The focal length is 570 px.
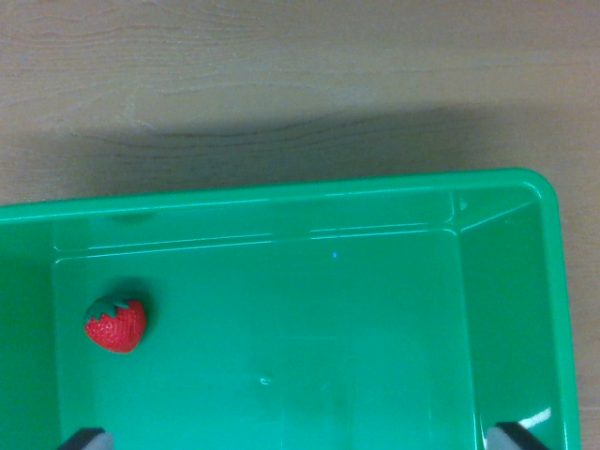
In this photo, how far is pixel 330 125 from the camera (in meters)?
0.492

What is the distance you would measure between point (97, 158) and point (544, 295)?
36.7cm

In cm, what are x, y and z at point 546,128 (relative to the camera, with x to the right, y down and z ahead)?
(20.5, -8.7, 49.0)

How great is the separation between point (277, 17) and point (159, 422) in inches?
14.01

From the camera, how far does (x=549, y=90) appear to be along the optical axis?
49.1 centimetres

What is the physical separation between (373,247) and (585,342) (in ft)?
0.634

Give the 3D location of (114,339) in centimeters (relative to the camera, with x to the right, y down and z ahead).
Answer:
(-14.7, 8.4, 44.8)

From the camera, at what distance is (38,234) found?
43.1cm

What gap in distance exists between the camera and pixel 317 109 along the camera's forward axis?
493 mm

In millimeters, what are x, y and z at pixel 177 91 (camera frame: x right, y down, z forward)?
(-108, -120, 494)

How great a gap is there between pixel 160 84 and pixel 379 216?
0.720ft

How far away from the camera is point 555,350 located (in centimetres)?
35.8

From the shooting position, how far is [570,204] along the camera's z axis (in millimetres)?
488

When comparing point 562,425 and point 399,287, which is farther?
point 399,287

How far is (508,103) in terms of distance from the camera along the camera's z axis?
491 mm

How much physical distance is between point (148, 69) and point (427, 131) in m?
0.244

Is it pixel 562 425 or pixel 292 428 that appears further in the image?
pixel 292 428

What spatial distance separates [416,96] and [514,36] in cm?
9.7

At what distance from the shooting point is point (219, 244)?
488 mm

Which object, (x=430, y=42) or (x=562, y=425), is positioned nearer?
(x=562, y=425)

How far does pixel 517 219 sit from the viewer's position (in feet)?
1.276
